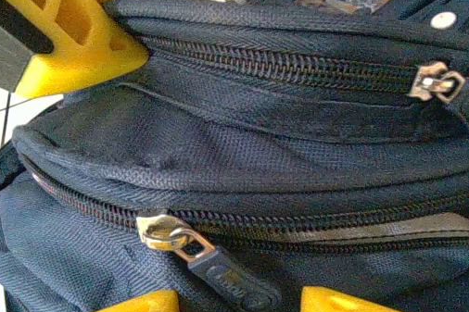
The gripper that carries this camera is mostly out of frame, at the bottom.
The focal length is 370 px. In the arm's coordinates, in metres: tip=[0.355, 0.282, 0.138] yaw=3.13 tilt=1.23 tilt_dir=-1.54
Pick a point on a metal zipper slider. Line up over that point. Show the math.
Metal zipper slider: pixel (163, 232)
Going straight down, the gripper lands at: (238, 307)
Error right in the picture ≈ -0.014 m
Error up in the picture ≈ 0.010 m
Picture right, in the arm's axes = (cos(yaw), sin(yaw)) = (cos(3.13), sin(3.13)) = (-1.000, 0.012)
Picture up, in the arm's axes = (-sin(yaw), cos(yaw)) = (-0.012, -1.000)
Move = error right × picture right + error up × picture up = -0.014 × (-1.000, 0.012) + 0.010 × (-0.012, -1.000) = (0.014, -0.010) m
New position = tip + move = (0.355, 0.282) + (0.014, -0.010) = (0.369, 0.272) m
Distance to move = √(0.014² + (-0.010)²) = 0.017 m
Already lined up (within 0.02 m)? 0.017 < 0.02, so yes
